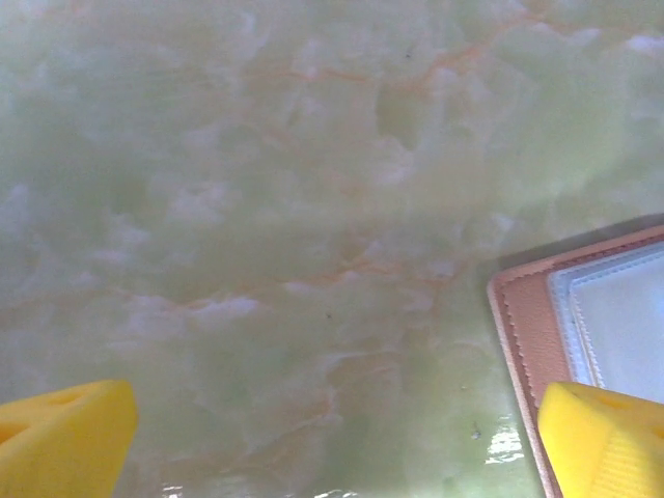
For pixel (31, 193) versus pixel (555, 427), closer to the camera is pixel (555, 427).
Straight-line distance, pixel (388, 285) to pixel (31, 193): four inches.
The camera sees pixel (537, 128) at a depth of five inches.
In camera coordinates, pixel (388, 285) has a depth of five inches.
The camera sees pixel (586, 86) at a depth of five inches.
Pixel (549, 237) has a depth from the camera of five inches.
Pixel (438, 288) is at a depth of five inches.
